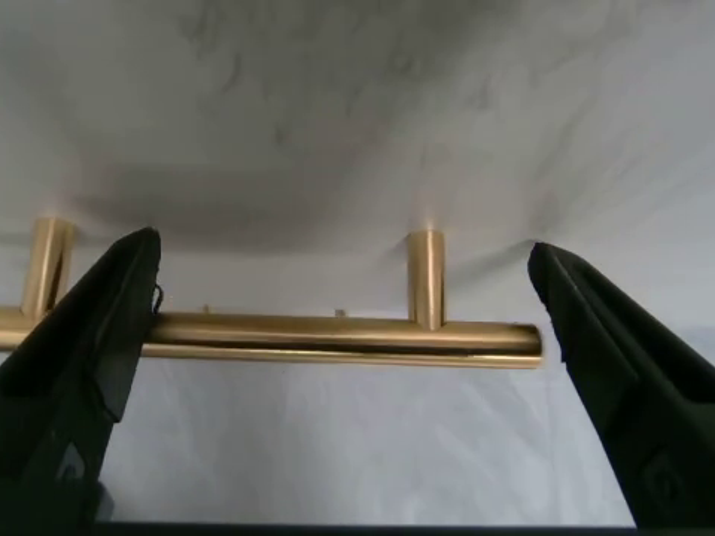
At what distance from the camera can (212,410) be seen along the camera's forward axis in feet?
1.696

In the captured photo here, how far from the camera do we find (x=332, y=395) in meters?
0.544

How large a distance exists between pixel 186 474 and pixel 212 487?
0.096ft

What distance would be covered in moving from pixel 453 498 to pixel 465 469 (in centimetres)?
3.2

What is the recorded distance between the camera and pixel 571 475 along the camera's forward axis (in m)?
0.566

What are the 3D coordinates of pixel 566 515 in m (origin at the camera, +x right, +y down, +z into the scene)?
(0.221, 0.265, 0.551)

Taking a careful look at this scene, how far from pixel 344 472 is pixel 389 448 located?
54 mm

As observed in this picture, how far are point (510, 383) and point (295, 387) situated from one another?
0.796 feet

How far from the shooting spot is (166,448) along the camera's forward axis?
49.7cm

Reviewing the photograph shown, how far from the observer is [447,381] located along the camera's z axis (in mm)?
570

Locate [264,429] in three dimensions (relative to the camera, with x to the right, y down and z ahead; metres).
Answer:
(-0.099, 0.172, 0.522)

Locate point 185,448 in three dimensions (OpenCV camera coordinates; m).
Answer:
(-0.179, 0.188, 0.502)

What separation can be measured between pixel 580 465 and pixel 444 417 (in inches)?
6.22

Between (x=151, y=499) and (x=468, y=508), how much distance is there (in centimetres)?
32.9

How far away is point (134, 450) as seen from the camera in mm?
490

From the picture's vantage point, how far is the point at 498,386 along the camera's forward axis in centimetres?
57.8

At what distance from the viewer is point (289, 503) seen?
50.9 centimetres

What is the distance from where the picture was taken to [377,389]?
55.5 centimetres
